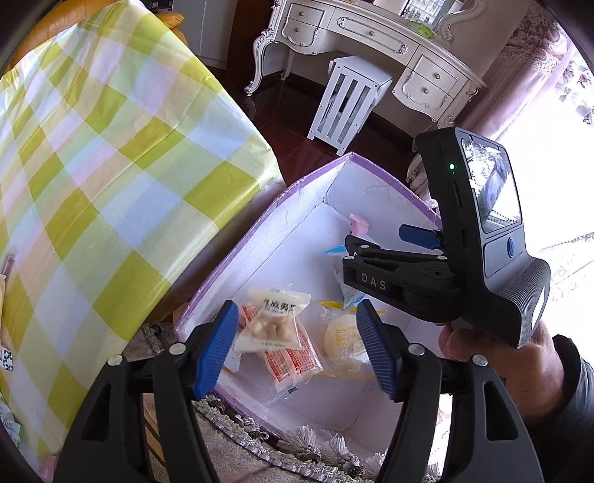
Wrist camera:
### Between the point at x=249, y=339 and the point at x=178, y=203, which is at greater depth?
the point at x=249, y=339

### How far away does the point at x=352, y=238 sit from the point where this was shot, in mm?
roughly 213 millimetres

### Depth of the point at x=371, y=132 from the viewer, in mm?
roughly 1410 millimetres

### How far is the point at x=371, y=132 to the point at x=352, y=238, in mm?
roughly 1513 millimetres

### Is the point at x=137, y=336 set back farther from the camera than the point at x=152, y=132? (yes/no)
no

### Based on this photo, what's the distance between the point at x=186, y=173 and the point at x=249, y=339, in mm?
roughly 171 millimetres

